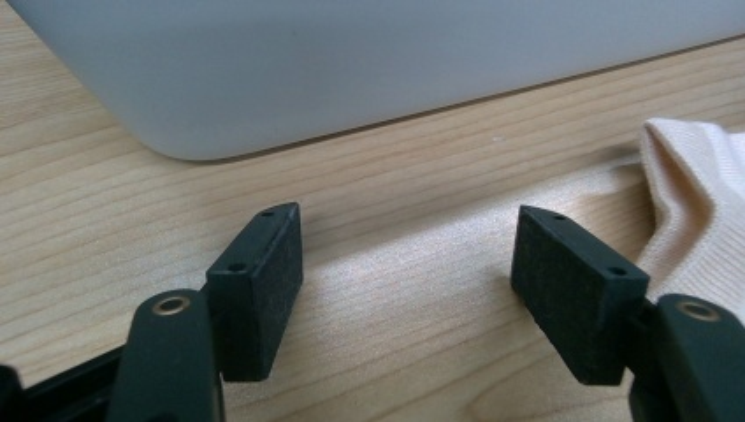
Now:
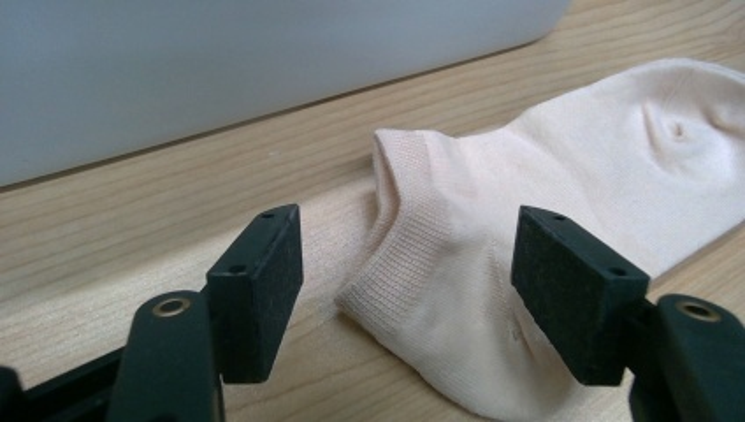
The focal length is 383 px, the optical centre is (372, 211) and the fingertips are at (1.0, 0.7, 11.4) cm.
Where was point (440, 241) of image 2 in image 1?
out of view
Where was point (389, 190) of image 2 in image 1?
[677, 191]
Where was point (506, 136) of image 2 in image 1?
out of view
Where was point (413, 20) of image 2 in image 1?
out of view
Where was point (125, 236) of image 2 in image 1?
[357, 215]
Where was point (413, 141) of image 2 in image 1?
[698, 134]
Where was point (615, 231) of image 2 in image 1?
out of view
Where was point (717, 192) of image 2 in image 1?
out of view
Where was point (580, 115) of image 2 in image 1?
out of view
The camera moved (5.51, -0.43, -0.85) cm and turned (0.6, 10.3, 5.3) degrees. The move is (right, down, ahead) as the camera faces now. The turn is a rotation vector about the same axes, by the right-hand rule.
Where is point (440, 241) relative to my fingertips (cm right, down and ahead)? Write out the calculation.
Match in image 1: out of view, so can't triangulate
Depth ≈ 11.6 cm
Right of the camera = (x − centre x) × depth ÷ focal length = (440 − 372) × 11.6 ÷ 383 = 2.1 cm
Down from the camera = (y − centre y) × depth ÷ focal length = (241 − 211) × 11.6 ÷ 383 = 0.9 cm
Offset = (right, down, depth) − fingertips = (2.1, 0.9, 11.6) − (1.0, 0.7, 11.4) = (1.1, 0.2, 0.2) cm
Would closing now pinch that exact spot? yes
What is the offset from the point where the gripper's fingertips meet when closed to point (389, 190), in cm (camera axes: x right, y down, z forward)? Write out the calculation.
Match in image 1: (677, 191)
Lens distortion: small
Without the rotation = (677, 191) rotated by (-0.6, -10.3, -5.3) degrees = (575, 175)
Disparity in x = 575 − 389 = 186 px
Pixels from centre = 575 − 372 = 203 px
Depth = (focal length × move right − pixels from centre × move ahead) ÷ disparity = (383 × 5.51 − 203 × (-0.85)) ÷ 186 = (2110.33 − (-172.55)) ÷ 186 = 2282.88 ÷ 186 = 12.3 cm
Right of the camera = (x − centre x) × depth ÷ focal length = (389 − 372) × 12.3 ÷ 383 = 0.5 cm
Down from the camera = (y − centre y) × depth ÷ focal length = (190 − 211) × 12.3 ÷ 383 = -0.7 cm
Offset = (right, down, depth) − fingertips = (0.5, -0.7, 12.3) − (1.0, 0.7, 11.4) = (-0.5, -1.4, 0.9) cm
Would closing now pinch that exact spot? maybe
